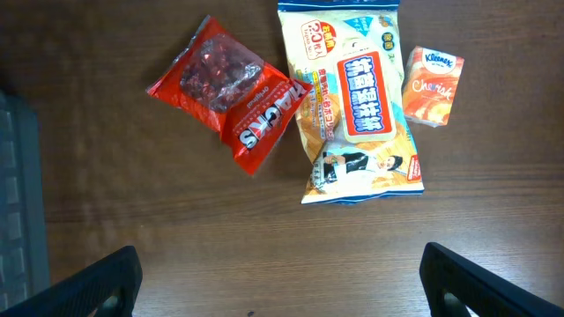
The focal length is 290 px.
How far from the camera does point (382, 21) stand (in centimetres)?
30.2

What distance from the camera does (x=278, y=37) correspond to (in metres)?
0.33

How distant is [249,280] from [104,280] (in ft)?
0.92

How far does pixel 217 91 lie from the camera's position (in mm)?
300

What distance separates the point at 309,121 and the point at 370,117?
61 millimetres

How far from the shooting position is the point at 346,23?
0.30m

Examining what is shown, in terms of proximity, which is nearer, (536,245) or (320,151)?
(320,151)

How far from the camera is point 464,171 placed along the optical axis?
0.33 metres

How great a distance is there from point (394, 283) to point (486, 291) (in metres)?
0.30

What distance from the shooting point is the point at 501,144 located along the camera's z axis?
1.072ft

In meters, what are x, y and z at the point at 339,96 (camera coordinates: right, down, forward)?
(0.059, -0.065, 0.296)

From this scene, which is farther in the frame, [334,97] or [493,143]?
[493,143]

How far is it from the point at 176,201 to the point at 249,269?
0.387ft

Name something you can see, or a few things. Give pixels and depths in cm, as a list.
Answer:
- red candy bag [231, 95]: 30.3 cm
- snack bag [358, 100]: 29.1 cm
- orange tissue pack [433, 86]: 29.9 cm

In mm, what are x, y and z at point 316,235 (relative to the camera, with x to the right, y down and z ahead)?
(40, 89, 333)

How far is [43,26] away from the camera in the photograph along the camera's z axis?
339 mm

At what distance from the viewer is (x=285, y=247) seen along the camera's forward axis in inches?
13.15

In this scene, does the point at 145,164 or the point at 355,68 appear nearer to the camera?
the point at 355,68
